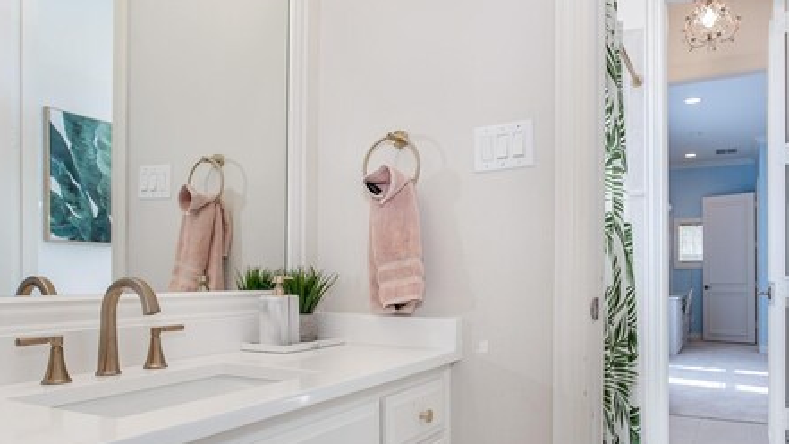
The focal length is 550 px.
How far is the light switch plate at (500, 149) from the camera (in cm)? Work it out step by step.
Edge pixels: (473, 146), (533, 146)
True size ≈ 16.3 cm
Size in pixels = 533 - 473 = 60 px
Depth = focal length * true size / size in pixels = 550 * 16.3 / 60 = 149.4 cm
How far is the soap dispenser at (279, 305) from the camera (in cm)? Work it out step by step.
Edge pixels: (279, 275), (279, 345)
True size ≈ 19.5 cm
Size in pixels = 345 - 275 = 70 px
Depth = focal length * true size / size in pixels = 550 * 19.5 / 70 = 153.2 cm
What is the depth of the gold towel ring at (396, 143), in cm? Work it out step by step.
Edge pixels: (362, 160), (421, 160)
True size ≈ 17.5 cm
Size in pixels = 421 - 362 = 59 px
Depth = focal length * true size / size in pixels = 550 * 17.5 / 59 = 163.1 cm
